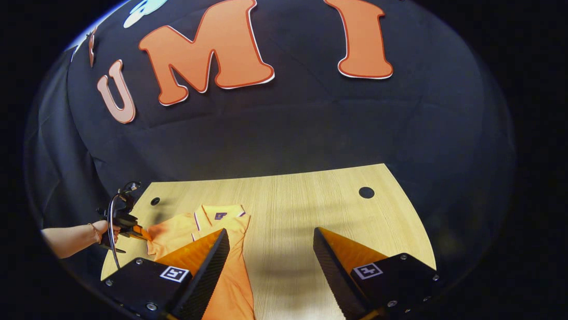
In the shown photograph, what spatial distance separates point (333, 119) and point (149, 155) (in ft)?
2.42

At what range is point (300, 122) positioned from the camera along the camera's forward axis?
1.486ft

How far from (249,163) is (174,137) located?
29.7 centimetres

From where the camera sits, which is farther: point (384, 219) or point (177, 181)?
point (177, 181)

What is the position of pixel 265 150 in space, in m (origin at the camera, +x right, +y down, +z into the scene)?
(-0.060, -0.036, 0.532)

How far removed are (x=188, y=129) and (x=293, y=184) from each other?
414mm

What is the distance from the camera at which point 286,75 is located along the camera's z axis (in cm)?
35.2

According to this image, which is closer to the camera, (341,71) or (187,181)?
(341,71)

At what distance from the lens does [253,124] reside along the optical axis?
1.509 feet

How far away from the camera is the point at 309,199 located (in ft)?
1.62

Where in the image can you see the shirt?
[228,293]

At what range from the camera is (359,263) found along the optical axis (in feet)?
0.26

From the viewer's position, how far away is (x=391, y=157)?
21.07 inches

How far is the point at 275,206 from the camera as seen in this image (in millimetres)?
490

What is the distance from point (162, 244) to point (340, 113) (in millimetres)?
703

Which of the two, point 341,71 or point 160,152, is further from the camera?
point 160,152

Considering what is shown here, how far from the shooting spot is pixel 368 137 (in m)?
0.48

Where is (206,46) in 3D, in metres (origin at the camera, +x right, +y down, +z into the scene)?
(-0.177, -0.315, 0.278)
